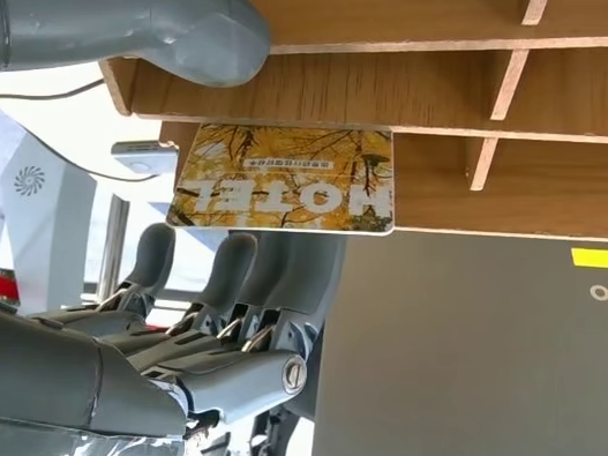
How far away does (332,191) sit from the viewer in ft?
0.415

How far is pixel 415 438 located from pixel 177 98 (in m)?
0.225

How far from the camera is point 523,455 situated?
0.270 meters

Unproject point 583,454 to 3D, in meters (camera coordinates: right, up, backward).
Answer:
(0.146, -0.119, -0.269)

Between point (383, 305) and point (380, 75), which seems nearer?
point (380, 75)

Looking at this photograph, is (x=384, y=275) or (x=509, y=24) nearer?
(x=509, y=24)

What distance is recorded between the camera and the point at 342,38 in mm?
125

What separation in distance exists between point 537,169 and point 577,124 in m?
0.029

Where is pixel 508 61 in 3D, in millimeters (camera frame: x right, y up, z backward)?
(51, 41, -130)

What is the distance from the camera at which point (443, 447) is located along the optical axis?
27.3 cm

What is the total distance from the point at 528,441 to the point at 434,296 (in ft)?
0.315

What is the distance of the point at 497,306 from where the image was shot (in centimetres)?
31.8

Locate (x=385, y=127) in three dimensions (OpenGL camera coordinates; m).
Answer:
(0.023, 0.028, -0.143)

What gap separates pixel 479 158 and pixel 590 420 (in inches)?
8.06

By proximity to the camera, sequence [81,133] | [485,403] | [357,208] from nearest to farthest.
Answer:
[357,208]
[485,403]
[81,133]

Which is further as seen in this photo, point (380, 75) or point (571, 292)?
point (571, 292)

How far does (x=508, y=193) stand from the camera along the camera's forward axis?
167 millimetres

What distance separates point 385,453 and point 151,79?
0.228 m

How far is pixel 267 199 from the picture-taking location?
0.125 metres

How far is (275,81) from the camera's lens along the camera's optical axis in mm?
146

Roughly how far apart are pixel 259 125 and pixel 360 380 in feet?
0.649

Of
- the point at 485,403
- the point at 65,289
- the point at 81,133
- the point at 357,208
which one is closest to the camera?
the point at 357,208

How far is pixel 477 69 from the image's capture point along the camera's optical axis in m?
0.149
